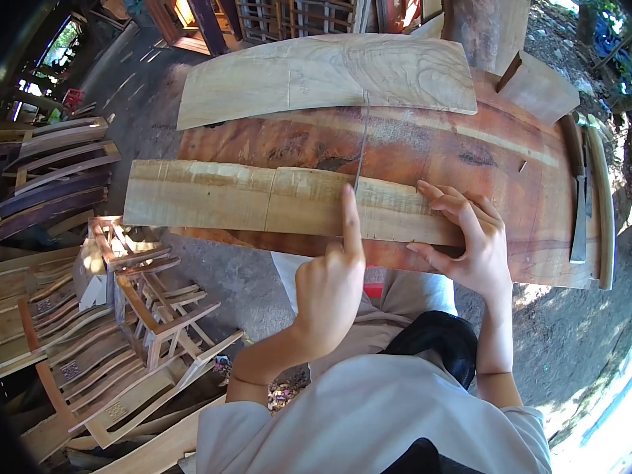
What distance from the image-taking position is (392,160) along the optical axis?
0.931 feet

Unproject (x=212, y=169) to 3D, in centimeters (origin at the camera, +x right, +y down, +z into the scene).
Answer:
(-15.3, -9.9, 32.2)

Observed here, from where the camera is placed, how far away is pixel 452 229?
0.801ft

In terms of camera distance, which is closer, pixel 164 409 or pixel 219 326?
pixel 164 409

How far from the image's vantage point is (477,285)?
22.1 cm

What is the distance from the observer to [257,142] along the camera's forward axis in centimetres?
32.7

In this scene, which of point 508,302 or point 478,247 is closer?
point 478,247

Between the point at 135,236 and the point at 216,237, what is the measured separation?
69.42 inches

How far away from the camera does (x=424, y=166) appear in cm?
27.4

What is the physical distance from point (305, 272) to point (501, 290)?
224 mm

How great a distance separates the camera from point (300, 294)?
22.7 centimetres

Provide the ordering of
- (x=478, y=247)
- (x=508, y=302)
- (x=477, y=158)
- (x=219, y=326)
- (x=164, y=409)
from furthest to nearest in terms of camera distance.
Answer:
(x=219, y=326)
(x=164, y=409)
(x=477, y=158)
(x=508, y=302)
(x=478, y=247)

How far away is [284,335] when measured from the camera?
250 mm

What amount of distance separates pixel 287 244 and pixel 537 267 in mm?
360

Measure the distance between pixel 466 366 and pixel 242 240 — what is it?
1.377ft

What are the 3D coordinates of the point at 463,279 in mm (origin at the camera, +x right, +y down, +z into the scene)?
(161, 46, 227)

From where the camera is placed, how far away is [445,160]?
0.879ft

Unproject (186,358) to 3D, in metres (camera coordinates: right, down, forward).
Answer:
(-0.910, 0.830, 1.347)

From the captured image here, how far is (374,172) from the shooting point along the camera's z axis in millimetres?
289

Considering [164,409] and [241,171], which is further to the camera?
[164,409]

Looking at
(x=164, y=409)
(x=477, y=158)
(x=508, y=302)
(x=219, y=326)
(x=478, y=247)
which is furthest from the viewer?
(x=219, y=326)

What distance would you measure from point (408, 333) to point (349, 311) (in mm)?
240

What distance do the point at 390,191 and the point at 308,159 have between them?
0.384 feet
